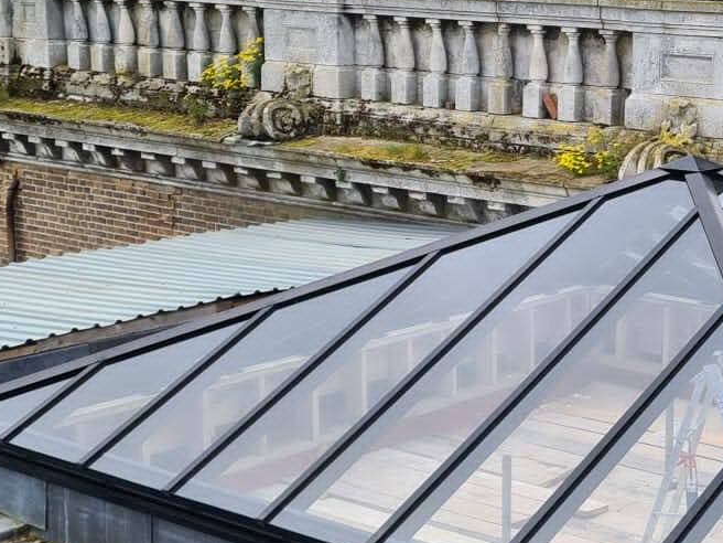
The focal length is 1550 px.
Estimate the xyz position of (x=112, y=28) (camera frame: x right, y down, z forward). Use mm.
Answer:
(-3376, -3380, 22532)

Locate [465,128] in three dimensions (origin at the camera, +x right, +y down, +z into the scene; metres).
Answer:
(1.22, -1.68, 18.27)

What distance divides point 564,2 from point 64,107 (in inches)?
338

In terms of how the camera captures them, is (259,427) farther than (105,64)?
No

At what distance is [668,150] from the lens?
15.7m

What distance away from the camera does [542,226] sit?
31.4ft

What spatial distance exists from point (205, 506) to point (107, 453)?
98 centimetres

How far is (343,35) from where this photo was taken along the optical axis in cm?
1942

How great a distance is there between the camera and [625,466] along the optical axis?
7383 millimetres

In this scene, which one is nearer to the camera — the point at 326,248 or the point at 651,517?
the point at 651,517

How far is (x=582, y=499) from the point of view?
7.32 metres

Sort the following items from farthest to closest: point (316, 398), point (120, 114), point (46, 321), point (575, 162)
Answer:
point (120, 114) > point (575, 162) > point (46, 321) > point (316, 398)

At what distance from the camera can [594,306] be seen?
8355 mm

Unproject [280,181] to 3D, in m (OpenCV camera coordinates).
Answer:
(-0.96, -1.11, 19.57)

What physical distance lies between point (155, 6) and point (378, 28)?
3949 mm

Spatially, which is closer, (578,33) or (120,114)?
(578,33)

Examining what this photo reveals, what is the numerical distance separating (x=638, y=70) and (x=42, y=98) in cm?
1022

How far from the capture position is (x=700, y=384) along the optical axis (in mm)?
7616

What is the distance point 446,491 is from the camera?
7.87 m

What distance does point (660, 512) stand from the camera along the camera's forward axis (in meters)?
7.28

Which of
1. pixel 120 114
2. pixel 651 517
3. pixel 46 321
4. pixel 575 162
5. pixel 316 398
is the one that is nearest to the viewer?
pixel 651 517

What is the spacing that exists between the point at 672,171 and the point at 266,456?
2.90m

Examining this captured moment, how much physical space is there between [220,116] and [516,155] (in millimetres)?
4788
